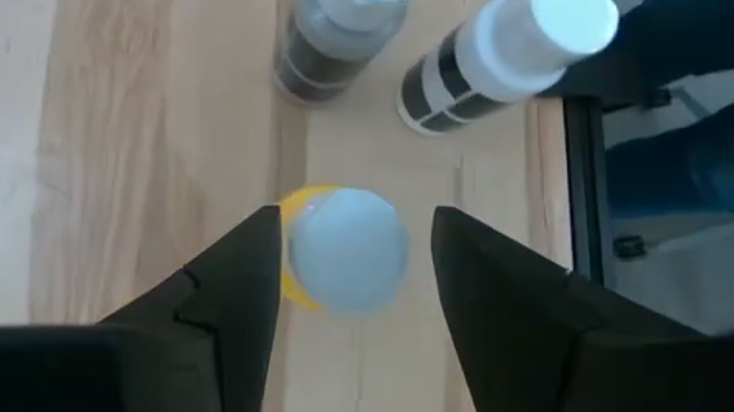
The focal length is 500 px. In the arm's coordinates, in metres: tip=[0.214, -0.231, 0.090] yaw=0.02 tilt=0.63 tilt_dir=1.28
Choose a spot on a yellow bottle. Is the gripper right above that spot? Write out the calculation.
Yellow bottle: pixel (342, 252)
Spot straight below the gripper: (369, 227)
Gap right in the image ≈ -0.006 m
Gap up in the image ≈ -0.005 m
Image right, in the arm's axes = (cos(yaw), sin(yaw)) = (cos(0.02), sin(0.02)) = (1.000, 0.020)
Image up, in the arm's axes = (-sin(yaw), cos(yaw)) = (-0.020, 1.000)
Move = gap right * image right + gap up * image up = -0.006 * (1.000, 0.020) + (-0.005) * (-0.020, 1.000) = (-0.006, -0.005) m
Target = tip + move = (0.214, -0.231) + (-0.006, -0.005) = (0.208, -0.236) m
Length of the move = sqrt((-0.006)^2 + (-0.005)^2) = 0.008 m
Lined up (within 0.02 m)? 0.008 < 0.02, so yes
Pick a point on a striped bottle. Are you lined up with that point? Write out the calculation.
Striped bottle: pixel (507, 45)
Spot straight below the gripper: (369, 227)
Gap right in the image ≈ 0.050 m
Gap up in the image ≈ 0.056 m
Image right, in the arm's axes = (cos(yaw), sin(yaw)) = (cos(0.02), sin(0.02)) = (1.000, 0.020)
Image up, in the arm's axes = (-sin(yaw), cos(yaw)) = (-0.020, 1.000)
Move = gap right * image right + gap up * image up = 0.050 * (1.000, 0.020) + 0.056 * (-0.020, 1.000) = (0.049, 0.057) m
Target = tip + move = (0.214, -0.231) + (0.049, 0.057) = (0.263, -0.174) m
Length of the move = sqrt(0.049^2 + 0.057^2) = 0.075 m
Lined up (within 0.02 m)? 0.075 >= 0.02, so no
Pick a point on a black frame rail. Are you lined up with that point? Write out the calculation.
Black frame rail: pixel (581, 135)
Spot straight below the gripper: (369, 227)
Gap right in the image ≈ 0.141 m
Gap up in the image ≈ 0.054 m
Image right, in the arm's axes = (cos(yaw), sin(yaw)) = (cos(0.02), sin(0.02)) = (1.000, 0.020)
Image up, in the arm's axes = (-sin(yaw), cos(yaw)) = (-0.020, 1.000)
Move = gap right * image right + gap up * image up = 0.141 * (1.000, 0.020) + 0.054 * (-0.020, 1.000) = (0.140, 0.057) m
Target = tip + move = (0.214, -0.231) + (0.140, 0.057) = (0.354, -0.174) m
Length of the move = sqrt(0.140^2 + 0.057^2) = 0.151 m
Lined up (within 0.02 m)? 0.151 >= 0.02, so no
